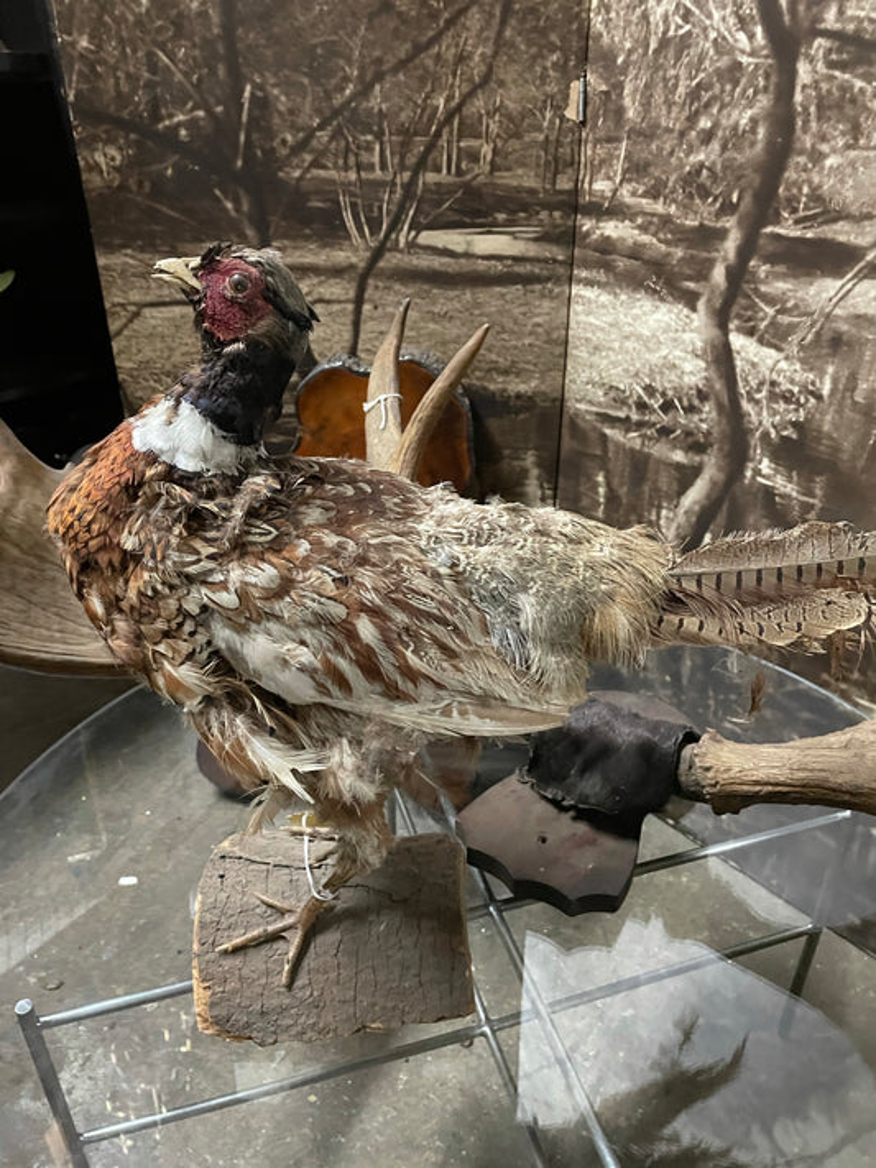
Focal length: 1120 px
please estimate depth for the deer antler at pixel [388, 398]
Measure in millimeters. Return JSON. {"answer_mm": 618}
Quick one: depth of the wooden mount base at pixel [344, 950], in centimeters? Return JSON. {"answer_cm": 50.7}
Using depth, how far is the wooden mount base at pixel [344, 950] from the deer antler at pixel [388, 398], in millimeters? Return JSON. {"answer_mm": 292}
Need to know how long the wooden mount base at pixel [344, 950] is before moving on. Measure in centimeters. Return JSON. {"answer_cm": 12.2}
